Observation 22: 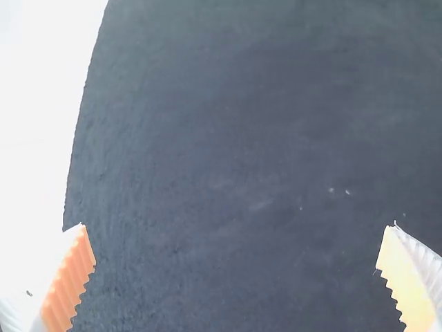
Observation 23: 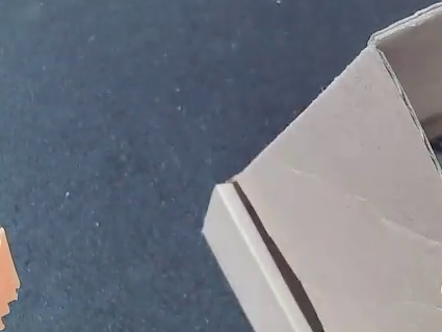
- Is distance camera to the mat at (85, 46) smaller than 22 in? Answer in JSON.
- {"answer": true}
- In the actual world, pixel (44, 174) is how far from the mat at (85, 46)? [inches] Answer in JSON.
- {"answer_in": 3}
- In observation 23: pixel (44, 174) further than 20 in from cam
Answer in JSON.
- {"answer": false}
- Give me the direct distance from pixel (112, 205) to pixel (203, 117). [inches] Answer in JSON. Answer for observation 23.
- {"answer_in": 3}
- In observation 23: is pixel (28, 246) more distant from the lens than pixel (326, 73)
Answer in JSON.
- {"answer": false}
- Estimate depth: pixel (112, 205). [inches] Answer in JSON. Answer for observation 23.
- {"answer_in": 11}
